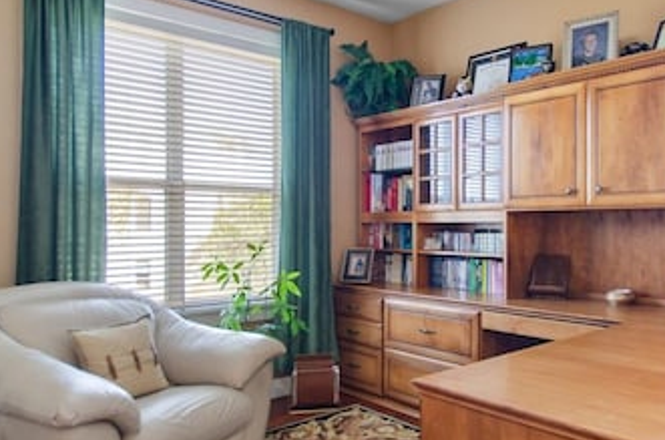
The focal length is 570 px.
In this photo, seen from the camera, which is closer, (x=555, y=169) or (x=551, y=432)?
(x=551, y=432)

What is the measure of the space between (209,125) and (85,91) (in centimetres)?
80

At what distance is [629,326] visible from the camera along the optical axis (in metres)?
2.28

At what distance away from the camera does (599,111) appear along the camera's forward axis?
276 centimetres

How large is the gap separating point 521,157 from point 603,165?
501mm

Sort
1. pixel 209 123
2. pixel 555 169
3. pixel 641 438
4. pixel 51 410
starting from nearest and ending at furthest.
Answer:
1. pixel 641 438
2. pixel 51 410
3. pixel 555 169
4. pixel 209 123

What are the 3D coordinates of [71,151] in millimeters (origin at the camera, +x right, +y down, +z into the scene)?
(-1320, -344, 3127)

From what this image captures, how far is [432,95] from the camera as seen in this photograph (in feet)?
13.5

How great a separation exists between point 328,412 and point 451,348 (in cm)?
90

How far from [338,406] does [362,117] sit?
207cm

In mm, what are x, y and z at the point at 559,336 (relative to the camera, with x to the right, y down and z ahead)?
(1101, 563, 2634)

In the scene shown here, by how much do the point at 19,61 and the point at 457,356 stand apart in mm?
2764

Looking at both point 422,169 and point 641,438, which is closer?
point 641,438

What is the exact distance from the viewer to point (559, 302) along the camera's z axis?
3.01 meters

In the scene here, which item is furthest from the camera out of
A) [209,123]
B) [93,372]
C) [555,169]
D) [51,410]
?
[209,123]

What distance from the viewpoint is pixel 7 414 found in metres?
2.06

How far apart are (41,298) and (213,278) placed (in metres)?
1.18

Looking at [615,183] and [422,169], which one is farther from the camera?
[422,169]

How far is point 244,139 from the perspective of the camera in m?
3.93

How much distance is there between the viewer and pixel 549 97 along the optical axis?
3.01m

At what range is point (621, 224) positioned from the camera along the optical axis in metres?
3.00

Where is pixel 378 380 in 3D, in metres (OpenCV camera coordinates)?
(0.32, 1.07, 3.73)

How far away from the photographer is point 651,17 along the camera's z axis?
9.67 feet
